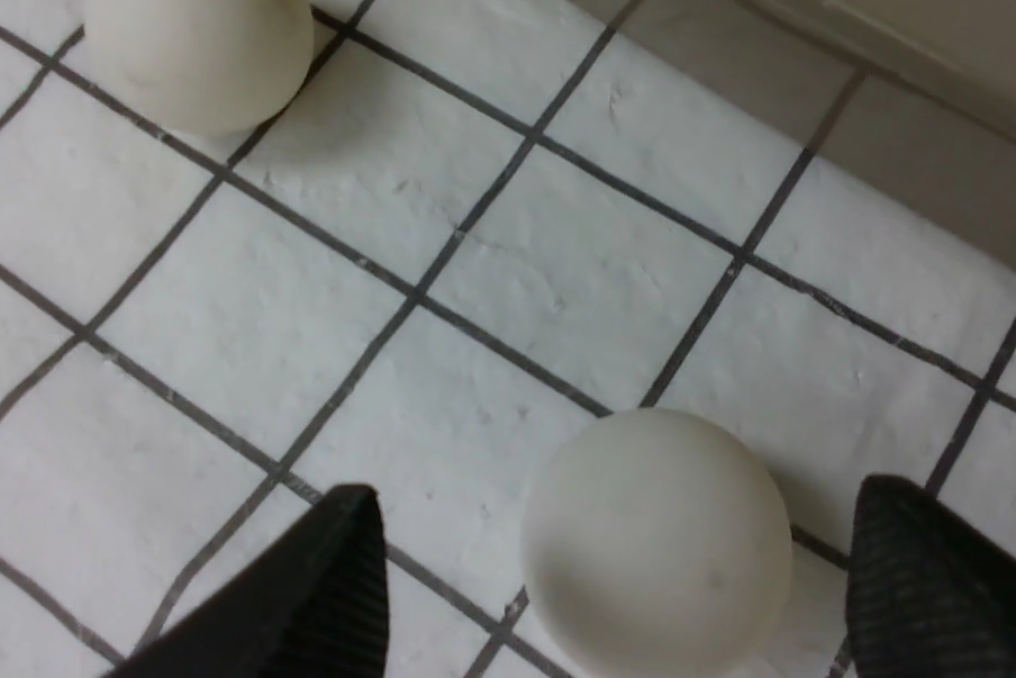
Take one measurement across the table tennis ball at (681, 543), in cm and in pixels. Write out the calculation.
True span ≈ 3.9 cm
Endpoints: (522, 543), (789, 543)
Apparent span = 789 - 522 = 267 px
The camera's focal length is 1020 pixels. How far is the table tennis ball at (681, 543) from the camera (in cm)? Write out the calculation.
Depth = focal length × true span / apparent span = 1020 × 3.9 / 267 = 14.9 cm
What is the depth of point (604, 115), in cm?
20.6
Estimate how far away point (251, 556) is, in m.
0.18
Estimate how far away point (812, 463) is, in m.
0.18
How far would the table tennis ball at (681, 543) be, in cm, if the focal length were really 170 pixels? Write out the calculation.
Depth = focal length × true span / apparent span = 170 × 3.9 / 267 = 2.5 cm
